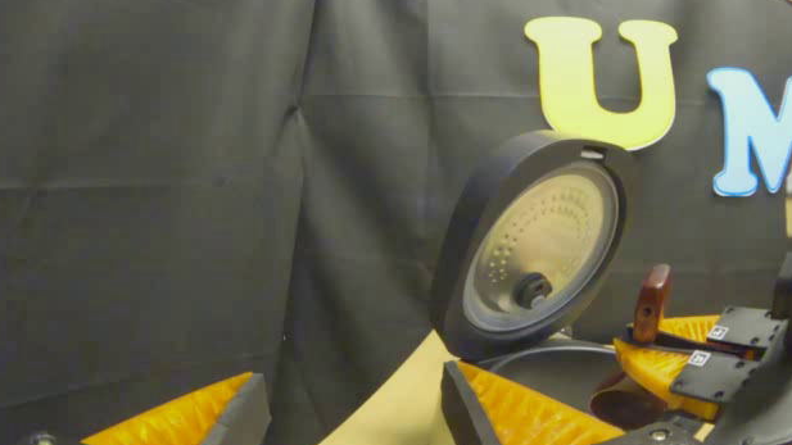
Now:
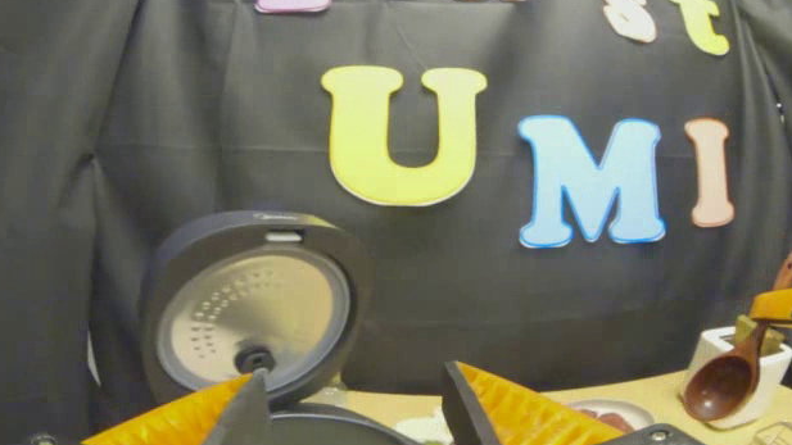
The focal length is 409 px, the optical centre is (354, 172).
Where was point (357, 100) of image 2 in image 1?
[561, 49]
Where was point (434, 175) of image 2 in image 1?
[639, 120]
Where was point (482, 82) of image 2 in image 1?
[672, 34]
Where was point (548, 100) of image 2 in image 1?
[728, 54]
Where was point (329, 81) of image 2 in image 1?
[532, 31]
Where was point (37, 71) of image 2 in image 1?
[234, 26]
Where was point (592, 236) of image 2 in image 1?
[773, 187]
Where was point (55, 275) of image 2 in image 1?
[260, 226]
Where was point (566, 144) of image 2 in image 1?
[749, 95]
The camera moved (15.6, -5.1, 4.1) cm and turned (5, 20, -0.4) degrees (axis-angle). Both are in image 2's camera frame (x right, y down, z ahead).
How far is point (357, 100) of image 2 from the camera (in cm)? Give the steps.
Match in image 1: (561, 49)
Lens distortion: too large to triangulate
Depth ≈ 86.5 cm
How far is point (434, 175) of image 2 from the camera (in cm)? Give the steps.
Match in image 1: (639, 120)
Lens distortion: too large to triangulate
Depth ≈ 81.9 cm
